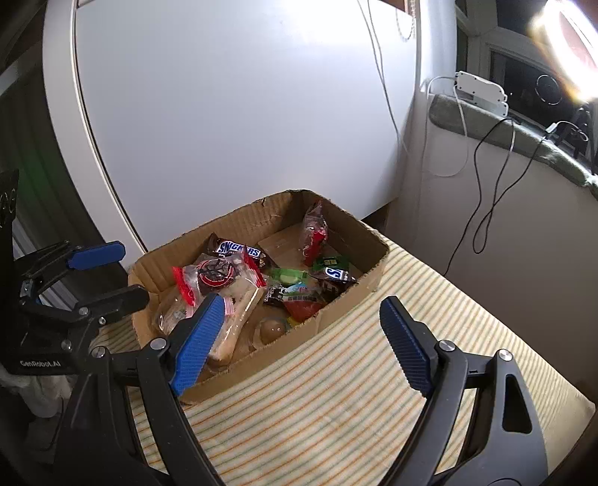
Which one is farther, camera-wise: point (213,232) or point (293,354)?
point (213,232)
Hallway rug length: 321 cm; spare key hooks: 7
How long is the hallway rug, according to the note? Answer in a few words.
321 cm
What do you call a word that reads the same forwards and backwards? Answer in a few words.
a palindrome
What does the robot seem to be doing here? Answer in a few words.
picking up packaged items
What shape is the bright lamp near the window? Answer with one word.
round
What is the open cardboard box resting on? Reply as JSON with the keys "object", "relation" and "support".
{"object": "cardboard box", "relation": "on", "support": "striped cloth"}
Quick one: depth of point (352,260)?
11.3 inches
How far does the camera sit from the striped cloth seen at (336,393)?
6.9 inches
